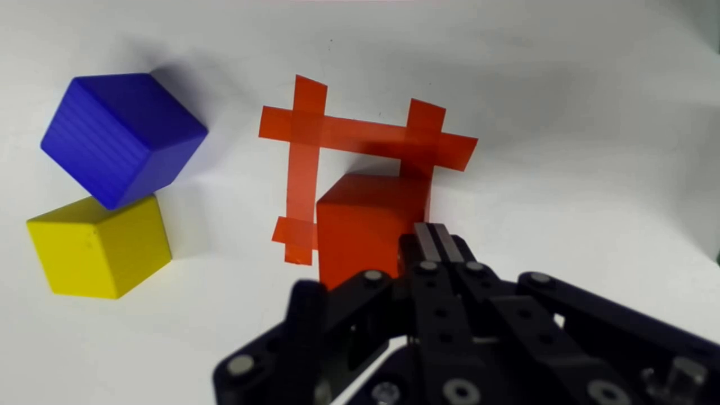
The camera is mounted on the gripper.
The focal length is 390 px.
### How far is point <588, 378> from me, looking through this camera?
7.2 cm

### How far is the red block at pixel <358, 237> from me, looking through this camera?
17.4 cm

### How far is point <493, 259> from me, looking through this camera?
21.7 cm

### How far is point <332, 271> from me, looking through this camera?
18.7 cm

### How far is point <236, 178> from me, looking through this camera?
23.7 cm

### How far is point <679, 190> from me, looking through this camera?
18.4 cm

